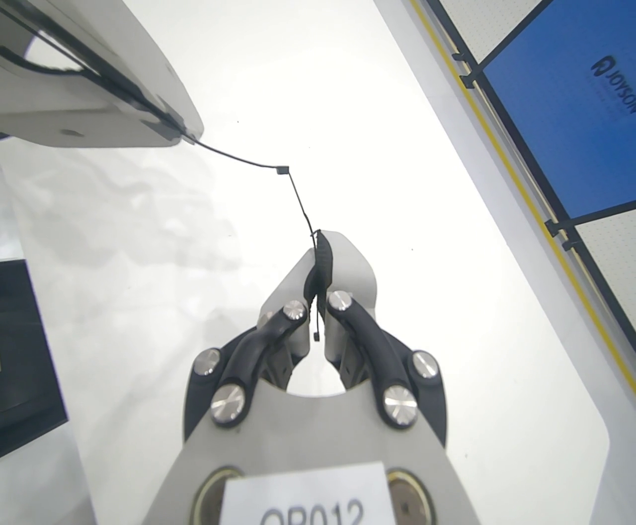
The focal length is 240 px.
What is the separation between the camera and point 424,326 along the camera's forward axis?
0.29 meters

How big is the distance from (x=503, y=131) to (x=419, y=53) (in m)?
1.05

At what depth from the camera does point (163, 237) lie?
20.3cm

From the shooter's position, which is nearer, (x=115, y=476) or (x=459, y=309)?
(x=115, y=476)

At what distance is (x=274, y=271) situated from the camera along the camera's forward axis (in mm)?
233

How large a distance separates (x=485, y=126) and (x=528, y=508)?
2618 millimetres

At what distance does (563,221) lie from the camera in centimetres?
186.9

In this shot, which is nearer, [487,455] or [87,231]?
[87,231]

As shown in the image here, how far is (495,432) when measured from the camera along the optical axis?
281mm

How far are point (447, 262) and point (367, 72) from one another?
359 millimetres

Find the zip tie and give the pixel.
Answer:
[300,203]

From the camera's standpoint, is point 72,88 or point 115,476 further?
point 115,476

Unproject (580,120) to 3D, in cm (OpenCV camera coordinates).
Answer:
(200.8, -100.0, 171.2)

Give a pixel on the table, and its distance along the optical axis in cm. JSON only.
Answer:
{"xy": [398, 148], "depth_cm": 37.0}

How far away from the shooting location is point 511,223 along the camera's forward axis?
1745 millimetres

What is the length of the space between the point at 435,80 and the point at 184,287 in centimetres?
253.0

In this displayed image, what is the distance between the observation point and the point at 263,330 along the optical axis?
0.07 metres

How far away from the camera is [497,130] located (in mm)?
2094

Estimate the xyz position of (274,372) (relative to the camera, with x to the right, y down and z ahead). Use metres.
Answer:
(-0.015, 0.040, 0.074)
